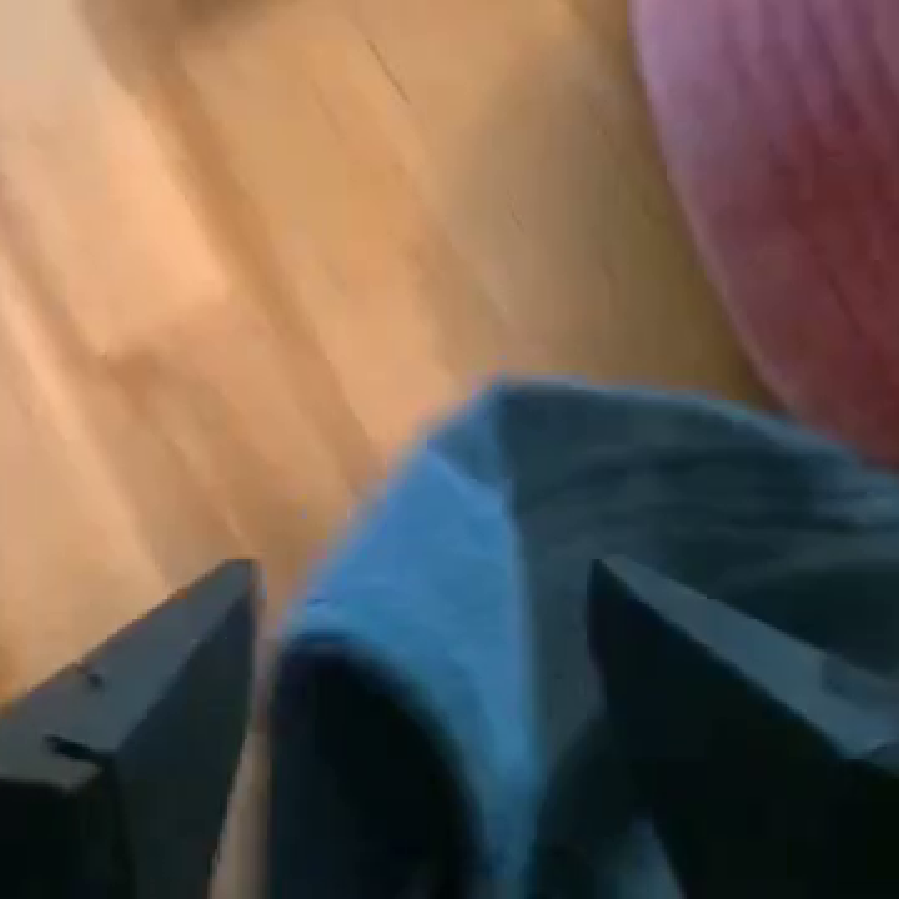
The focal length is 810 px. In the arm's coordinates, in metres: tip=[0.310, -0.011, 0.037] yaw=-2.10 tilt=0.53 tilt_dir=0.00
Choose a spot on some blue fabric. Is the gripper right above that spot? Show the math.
Blue fabric: pixel (573, 473)
Going straight down, the gripper lands at: (460, 581)
Error right in the image ≈ 0.017 m
Error up in the image ≈ 0.018 m
Image right, in the arm's axes = (cos(yaw), sin(yaw)) = (cos(-2.10), sin(-2.10)) = (-0.505, -0.863)
Image up, in the arm's axes = (-sin(yaw), cos(yaw)) = (0.863, -0.505)
Move = error right · image right + error up · image up = 0.017 · (-0.505, -0.863) + 0.018 · (0.863, -0.505) = (0.007, -0.024) m
Goal = tip + move = (0.310, -0.011) + (0.007, -0.024) = (0.317, -0.035) m
Distance to move = √(0.007² + (-0.024)²) = 0.025 m
Lined up (within 0.02 m)? 0.025 ≥ 0.02, so no
